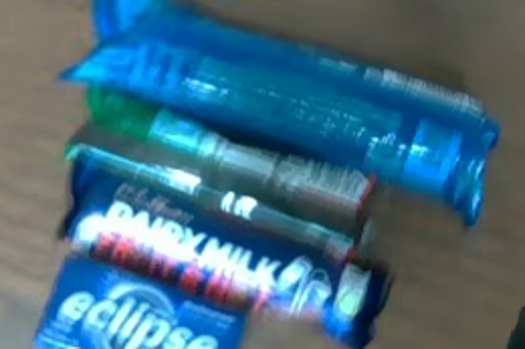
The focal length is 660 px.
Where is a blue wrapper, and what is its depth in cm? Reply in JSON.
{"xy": [138, 224], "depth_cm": 27.3}
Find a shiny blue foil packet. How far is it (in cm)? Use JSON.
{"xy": [134, 333], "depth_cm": 25.7}
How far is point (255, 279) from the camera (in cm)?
26.7
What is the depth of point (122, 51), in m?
0.277
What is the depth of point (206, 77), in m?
0.271
